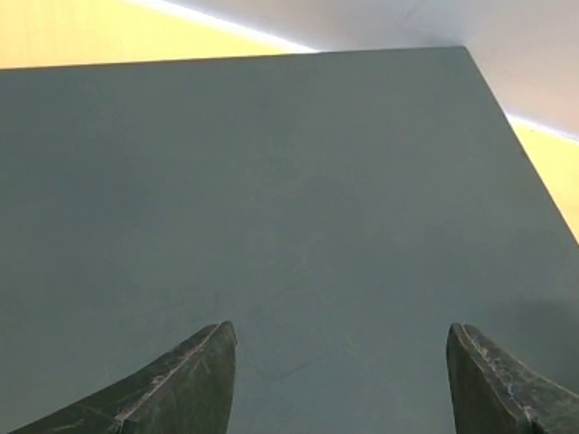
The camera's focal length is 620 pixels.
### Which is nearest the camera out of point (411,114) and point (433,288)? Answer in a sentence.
Of point (411,114) and point (433,288), nearest the camera position is point (433,288).

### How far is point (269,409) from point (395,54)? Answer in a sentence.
A straight line from point (269,409) to point (395,54) would be 265 millimetres long.

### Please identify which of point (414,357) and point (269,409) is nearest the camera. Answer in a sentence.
In the comparison between point (414,357) and point (269,409), the closer to the camera is point (269,409).

